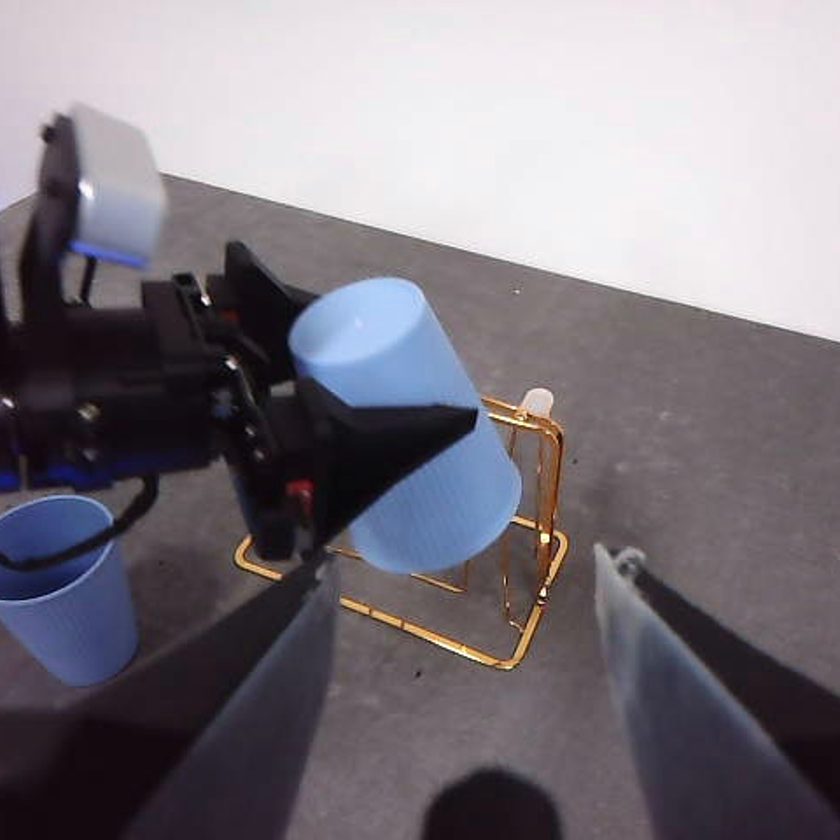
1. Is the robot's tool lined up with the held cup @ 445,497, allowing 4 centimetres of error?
no
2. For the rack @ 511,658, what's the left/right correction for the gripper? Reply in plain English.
Approximately 2 centimetres right.
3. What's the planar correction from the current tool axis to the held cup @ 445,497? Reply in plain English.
It's 2 centimetres left and 8 centimetres down.
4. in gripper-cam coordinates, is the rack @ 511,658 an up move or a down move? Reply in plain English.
Down, in its own frame.
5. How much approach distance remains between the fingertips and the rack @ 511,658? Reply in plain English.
Approximately 33 centimetres.
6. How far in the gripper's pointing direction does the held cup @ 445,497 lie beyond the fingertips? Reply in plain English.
Roughly 20 centimetres ahead of the tips.
